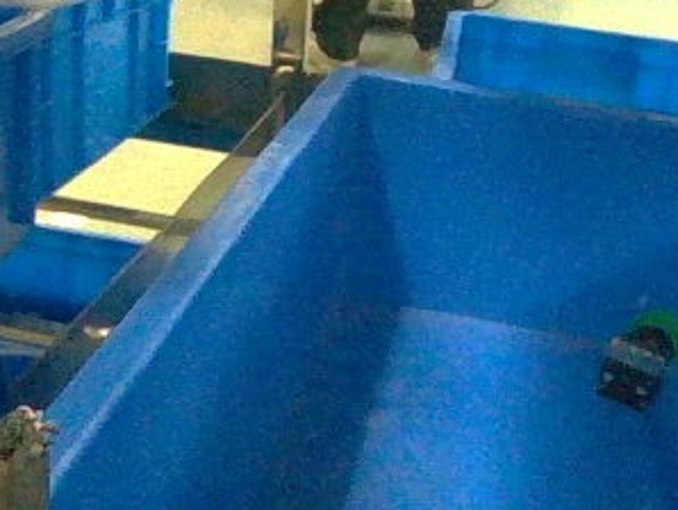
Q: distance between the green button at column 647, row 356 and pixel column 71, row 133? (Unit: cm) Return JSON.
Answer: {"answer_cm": 53.2}
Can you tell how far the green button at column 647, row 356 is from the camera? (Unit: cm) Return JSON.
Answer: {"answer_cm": 58.4}
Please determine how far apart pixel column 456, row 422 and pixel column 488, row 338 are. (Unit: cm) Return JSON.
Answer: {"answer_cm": 10.0}
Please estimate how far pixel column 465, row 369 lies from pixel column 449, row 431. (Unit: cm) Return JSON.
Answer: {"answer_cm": 6.6}
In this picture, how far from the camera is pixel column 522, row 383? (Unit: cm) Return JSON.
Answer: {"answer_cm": 59.7}
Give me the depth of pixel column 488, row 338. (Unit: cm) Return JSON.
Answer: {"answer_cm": 64.0}
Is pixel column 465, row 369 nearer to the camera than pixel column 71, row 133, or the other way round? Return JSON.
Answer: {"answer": "pixel column 465, row 369"}
